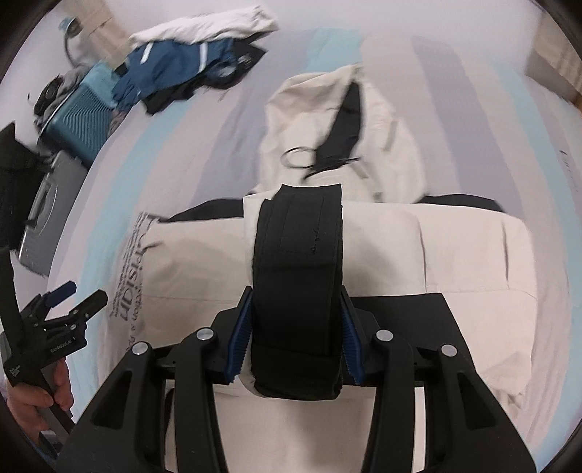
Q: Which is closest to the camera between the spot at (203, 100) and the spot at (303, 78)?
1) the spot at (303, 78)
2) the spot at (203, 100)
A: 1
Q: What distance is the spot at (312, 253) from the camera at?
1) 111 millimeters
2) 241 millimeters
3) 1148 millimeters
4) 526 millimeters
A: 1
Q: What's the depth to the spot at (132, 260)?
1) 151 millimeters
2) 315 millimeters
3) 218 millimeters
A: 2
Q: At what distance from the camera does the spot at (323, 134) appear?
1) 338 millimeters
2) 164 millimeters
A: 1
